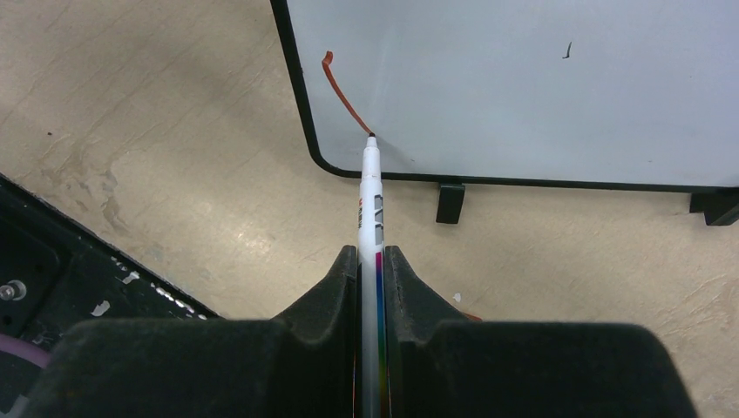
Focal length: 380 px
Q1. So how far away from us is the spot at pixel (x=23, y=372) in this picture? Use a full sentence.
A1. The z-distance from the camera to the spot at pixel (x=23, y=372) is 24.5 cm.

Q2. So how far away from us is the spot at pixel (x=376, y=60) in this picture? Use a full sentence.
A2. The z-distance from the camera to the spot at pixel (x=376, y=60) is 15.1 cm.

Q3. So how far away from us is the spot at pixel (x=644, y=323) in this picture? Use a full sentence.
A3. The z-distance from the camera to the spot at pixel (x=644, y=323) is 24.0 cm.

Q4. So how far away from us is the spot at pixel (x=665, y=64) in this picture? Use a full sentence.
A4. The z-distance from the camera to the spot at pixel (x=665, y=64) is 14.2 cm.

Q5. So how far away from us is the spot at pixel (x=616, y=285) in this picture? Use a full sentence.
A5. The z-distance from the camera to the spot at pixel (x=616, y=285) is 23.8 cm.

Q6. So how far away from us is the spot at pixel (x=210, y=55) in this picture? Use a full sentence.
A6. The z-distance from the camera to the spot at pixel (x=210, y=55) is 23.2 cm.

